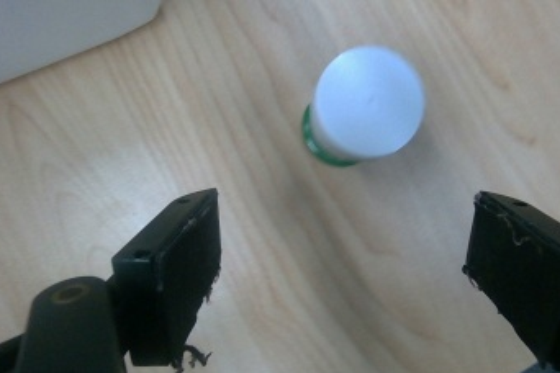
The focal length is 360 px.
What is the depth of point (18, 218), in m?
0.166
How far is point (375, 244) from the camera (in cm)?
18.7
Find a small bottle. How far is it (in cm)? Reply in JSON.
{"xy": [364, 116], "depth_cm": 12.9}
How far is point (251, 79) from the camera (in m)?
0.177
